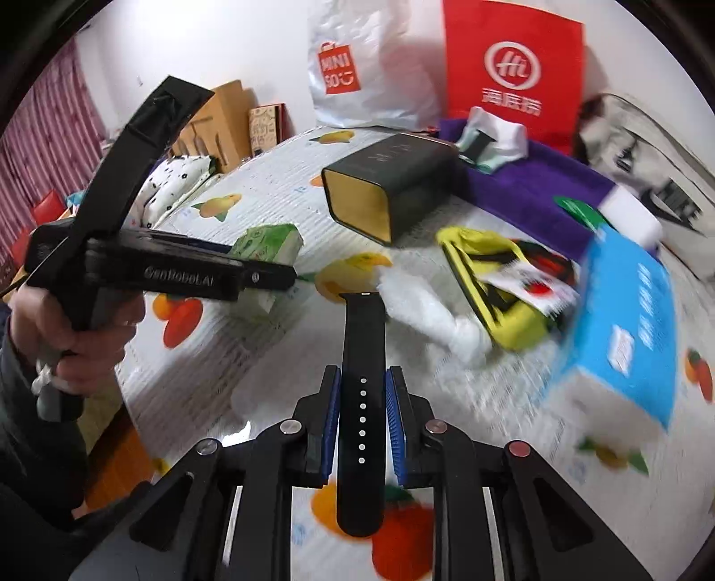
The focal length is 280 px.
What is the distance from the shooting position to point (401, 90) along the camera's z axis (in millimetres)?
352

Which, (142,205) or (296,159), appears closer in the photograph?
(296,159)

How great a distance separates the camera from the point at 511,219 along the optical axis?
24.3cm

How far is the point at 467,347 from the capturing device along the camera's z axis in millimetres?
158

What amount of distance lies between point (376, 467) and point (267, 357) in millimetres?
115

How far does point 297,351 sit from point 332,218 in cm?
14.9

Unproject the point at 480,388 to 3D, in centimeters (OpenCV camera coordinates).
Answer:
(7.3, 5.3, 15.6)

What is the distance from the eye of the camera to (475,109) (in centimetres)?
29.5

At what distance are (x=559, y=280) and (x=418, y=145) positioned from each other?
0.18 m

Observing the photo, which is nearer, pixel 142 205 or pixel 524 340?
pixel 524 340

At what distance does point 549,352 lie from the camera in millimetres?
164

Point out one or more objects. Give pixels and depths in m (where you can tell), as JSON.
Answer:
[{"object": "yellow fabric pouch", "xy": [495, 290], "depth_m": 0.170}, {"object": "fruit-printed plastic tablecloth", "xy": [268, 357], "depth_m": 0.184}, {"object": "blue rectangular tissue box", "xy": [625, 331]}, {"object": "black perforated rubber strap", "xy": [362, 402], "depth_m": 0.116}]

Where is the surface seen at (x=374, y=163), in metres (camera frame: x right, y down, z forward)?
(0.010, -0.120, 0.215)

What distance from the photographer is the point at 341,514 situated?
0.09 m

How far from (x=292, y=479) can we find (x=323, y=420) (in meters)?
0.02

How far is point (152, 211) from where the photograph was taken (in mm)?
850

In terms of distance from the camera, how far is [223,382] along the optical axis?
174 mm

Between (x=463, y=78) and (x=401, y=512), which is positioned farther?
(x=463, y=78)
